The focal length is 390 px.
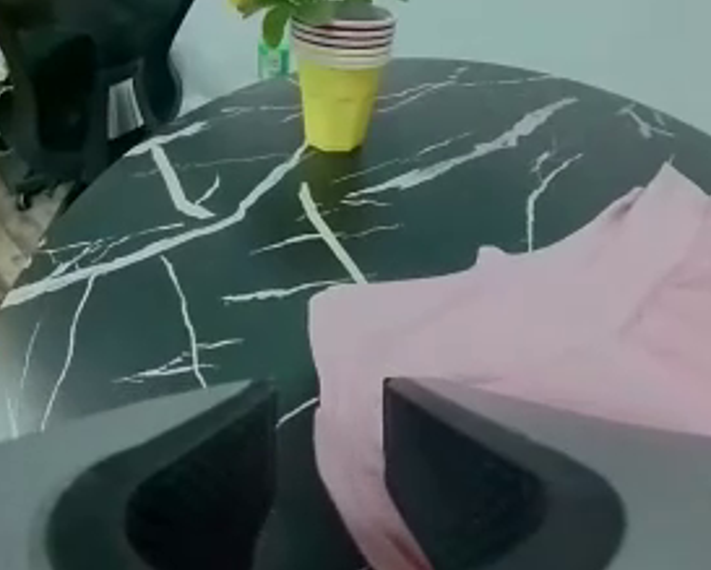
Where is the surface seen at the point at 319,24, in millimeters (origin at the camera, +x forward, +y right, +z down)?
(205, -21, -158)

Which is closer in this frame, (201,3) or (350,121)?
(350,121)

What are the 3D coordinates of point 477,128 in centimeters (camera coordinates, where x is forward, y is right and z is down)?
(34.5, 11.9, -14.4)

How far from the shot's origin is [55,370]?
15.5 cm

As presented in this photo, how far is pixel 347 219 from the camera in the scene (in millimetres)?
244

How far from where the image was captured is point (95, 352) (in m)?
0.165

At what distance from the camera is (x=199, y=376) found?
6.61 inches

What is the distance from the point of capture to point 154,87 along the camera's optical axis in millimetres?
816

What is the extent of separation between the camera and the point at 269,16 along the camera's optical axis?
0.732 feet

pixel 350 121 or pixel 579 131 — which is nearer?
pixel 350 121

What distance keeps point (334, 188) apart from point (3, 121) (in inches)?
38.66

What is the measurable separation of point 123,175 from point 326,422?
217 mm

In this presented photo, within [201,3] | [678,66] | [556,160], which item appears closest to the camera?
[556,160]

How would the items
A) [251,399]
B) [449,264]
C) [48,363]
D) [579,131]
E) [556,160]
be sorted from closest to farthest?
1. [251,399]
2. [48,363]
3. [449,264]
4. [556,160]
5. [579,131]

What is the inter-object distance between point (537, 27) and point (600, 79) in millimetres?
168

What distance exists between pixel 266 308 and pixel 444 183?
0.164 metres

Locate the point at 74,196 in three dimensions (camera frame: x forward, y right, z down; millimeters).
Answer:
(1037, -882, -242)

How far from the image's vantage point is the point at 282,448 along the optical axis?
0.155m

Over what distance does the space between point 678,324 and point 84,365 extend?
1.035ft

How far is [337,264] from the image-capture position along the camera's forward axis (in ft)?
0.721

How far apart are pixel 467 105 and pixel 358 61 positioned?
0.198m

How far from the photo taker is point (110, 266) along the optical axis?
0.641ft

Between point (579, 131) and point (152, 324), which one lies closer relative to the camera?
point (152, 324)
